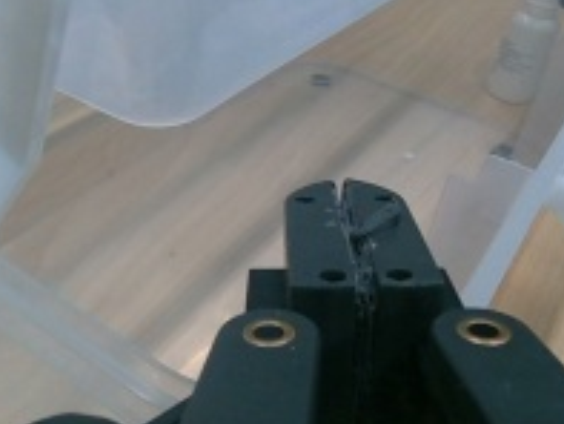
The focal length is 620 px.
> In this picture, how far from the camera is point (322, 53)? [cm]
42.4 centimetres
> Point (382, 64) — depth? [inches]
16.6 inches
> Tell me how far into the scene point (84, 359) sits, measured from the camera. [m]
0.095 metres
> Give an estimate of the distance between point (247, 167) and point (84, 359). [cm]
22.2 centimetres
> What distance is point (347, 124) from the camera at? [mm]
355 millimetres
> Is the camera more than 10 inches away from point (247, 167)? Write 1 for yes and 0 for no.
1
